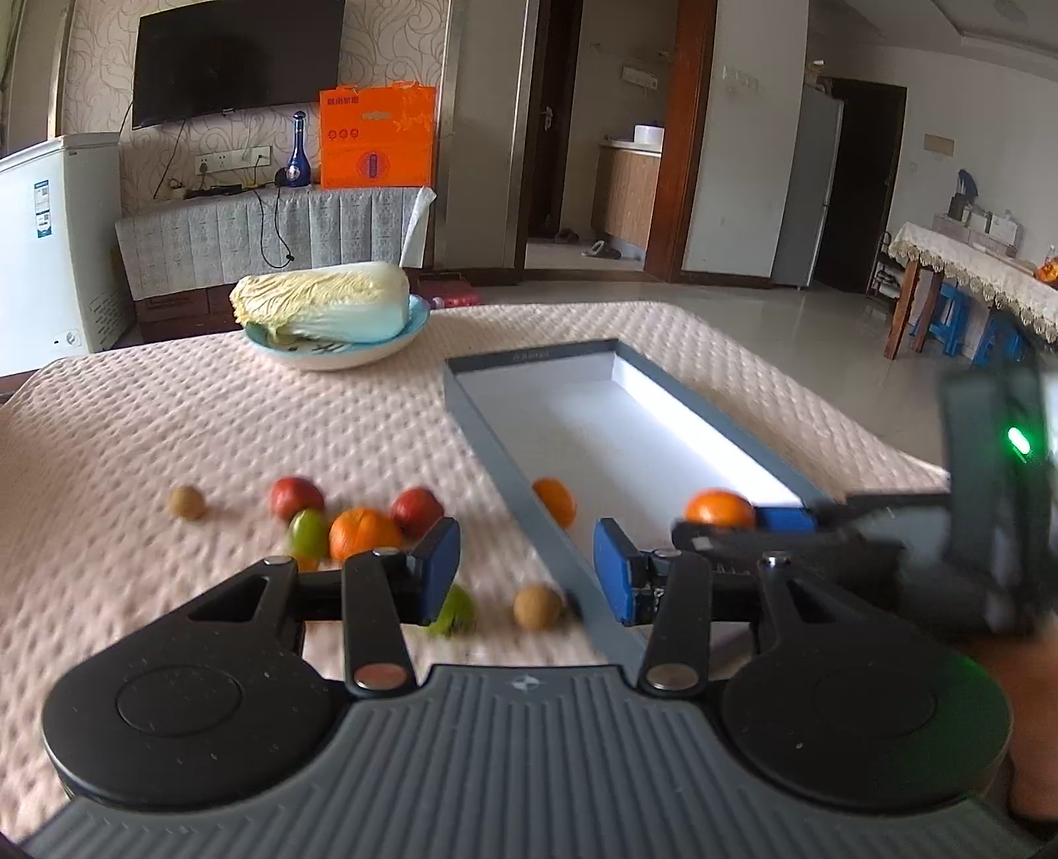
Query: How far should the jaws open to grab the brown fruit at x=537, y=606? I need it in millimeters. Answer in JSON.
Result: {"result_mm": 24}
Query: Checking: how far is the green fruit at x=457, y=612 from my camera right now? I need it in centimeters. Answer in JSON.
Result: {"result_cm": 21.7}
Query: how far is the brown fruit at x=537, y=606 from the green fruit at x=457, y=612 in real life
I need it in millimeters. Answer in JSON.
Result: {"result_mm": 39}
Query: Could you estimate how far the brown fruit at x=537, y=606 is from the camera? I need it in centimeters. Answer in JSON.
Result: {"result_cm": 22.5}
